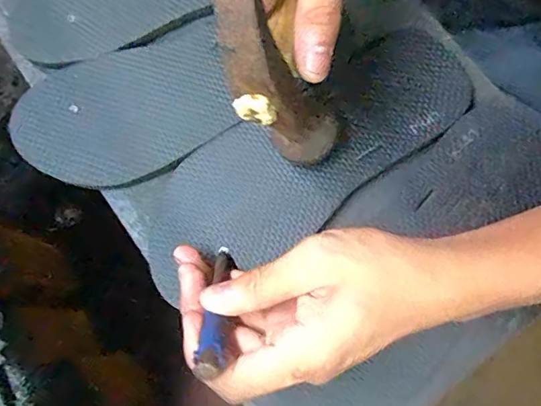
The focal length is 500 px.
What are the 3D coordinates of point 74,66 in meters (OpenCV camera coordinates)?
(-0.143, -0.100, 0.363)

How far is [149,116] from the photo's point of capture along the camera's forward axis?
350 millimetres

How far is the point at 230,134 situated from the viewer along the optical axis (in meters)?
0.339

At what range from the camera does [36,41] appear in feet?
1.209

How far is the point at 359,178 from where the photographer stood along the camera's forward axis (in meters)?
0.329

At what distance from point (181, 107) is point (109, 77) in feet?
0.200

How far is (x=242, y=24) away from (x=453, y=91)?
189 mm

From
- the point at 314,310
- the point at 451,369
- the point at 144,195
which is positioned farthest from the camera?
the point at 144,195

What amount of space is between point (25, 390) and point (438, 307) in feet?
0.767

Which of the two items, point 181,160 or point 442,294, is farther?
point 181,160

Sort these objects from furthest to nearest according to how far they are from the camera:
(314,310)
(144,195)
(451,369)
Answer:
(144,195) → (451,369) → (314,310)

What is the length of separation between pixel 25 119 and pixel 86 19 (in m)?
0.088

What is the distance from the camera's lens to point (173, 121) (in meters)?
0.346

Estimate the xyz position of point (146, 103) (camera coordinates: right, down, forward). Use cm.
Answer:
(-8.8, -7.0, 35.2)

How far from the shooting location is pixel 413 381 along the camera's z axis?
30.6cm

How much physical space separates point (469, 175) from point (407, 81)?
77 millimetres

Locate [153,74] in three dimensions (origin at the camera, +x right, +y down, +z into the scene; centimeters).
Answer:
(-8.4, -9.2, 35.6)

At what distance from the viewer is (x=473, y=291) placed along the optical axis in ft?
0.834

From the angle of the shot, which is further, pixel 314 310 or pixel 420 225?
pixel 420 225

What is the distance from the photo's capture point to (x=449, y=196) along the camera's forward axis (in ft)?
1.057

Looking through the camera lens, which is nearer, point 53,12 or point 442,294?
point 442,294

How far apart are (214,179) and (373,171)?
0.106 metres

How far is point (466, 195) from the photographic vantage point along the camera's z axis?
0.321 metres
